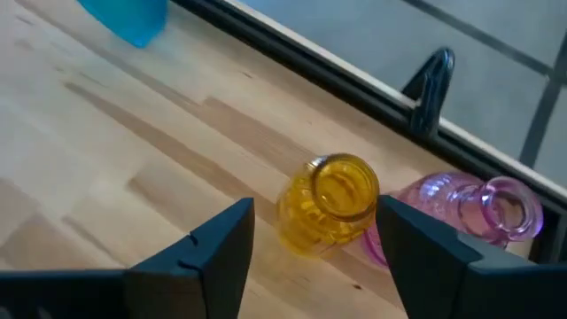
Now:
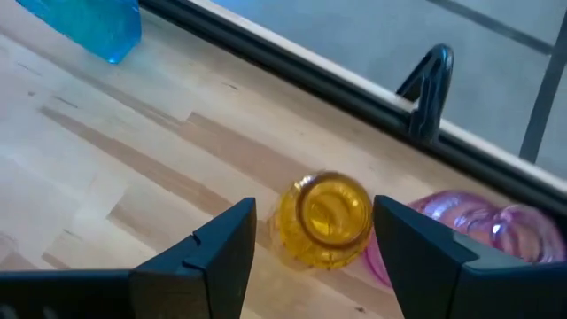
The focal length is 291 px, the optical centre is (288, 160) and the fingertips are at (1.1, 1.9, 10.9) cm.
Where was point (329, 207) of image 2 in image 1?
[339, 184]
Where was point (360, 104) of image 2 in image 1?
[367, 98]
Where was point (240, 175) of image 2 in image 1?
[251, 157]
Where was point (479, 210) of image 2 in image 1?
[469, 186]
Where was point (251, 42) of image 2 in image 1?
[269, 36]
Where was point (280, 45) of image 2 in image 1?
[297, 41]
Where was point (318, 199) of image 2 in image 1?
[329, 177]
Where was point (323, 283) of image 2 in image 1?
[325, 261]
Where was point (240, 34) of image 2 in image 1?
[260, 28]
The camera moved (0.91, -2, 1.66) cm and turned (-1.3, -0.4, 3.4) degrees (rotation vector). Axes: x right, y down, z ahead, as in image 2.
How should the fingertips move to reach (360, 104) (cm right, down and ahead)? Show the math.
In image 1: (367, 98)
Lens distortion: small
Corrected for the turn = (367, 98) rotated by (1.3, 0.4, -3.4) degrees = (366, 86)
Disparity in y = 86 - 104 = -18 px
Pixels from centre = 86 - 160 = -74 px
Depth = (focal length · move down - pixels from centre · move ahead) / disparity = (291 · (-2) - (-74) · 1.66) / (-18) = (-582 - (-122.84)) / (-18) = -459.16 / (-18) = 25.5 cm
Right of the camera = (x - centre x) · depth / focal length = (360 - 288) · 25.5 / 291 = 6.3 cm
Down from the camera = (y - centre y) · depth / focal length = (104 - 160) · 25.5 / 291 = -4.9 cm
Offset = (right, down, depth) - fingertips = (6.3, -4.9, 25.5) - (1.1, 1.9, 10.9) = (5.2, -6.8, 14.6) cm
Between the fingers? no
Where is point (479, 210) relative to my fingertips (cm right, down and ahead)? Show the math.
In image 1: (469, 186)
Lens distortion: small
Corrected for the turn = (469, 186) rotated by (1.3, 0.4, -3.4) degrees = (473, 169)
Disparity in y = 169 - 210 = -41 px
Pixels from centre = 169 - 160 = 9 px
Depth = (focal length · move down - pixels from centre · move ahead) / disparity = (291 · (-2) - 9 · 1.66) / (-41) = (-582 - 14.94) / (-41) = -596.94 / (-41) = 14.6 cm
Right of the camera = (x - centre x) · depth / focal length = (479 - 288) · 14.6 / 291 = 9.6 cm
Down from the camera = (y - centre y) · depth / focal length = (210 - 160) · 14.6 / 291 = 2.5 cm
Offset = (right, down, depth) - fingertips = (9.6, 2.5, 14.6) - (1.1, 1.9, 10.9) = (8.5, 0.6, 3.7) cm
Between the fingers? no
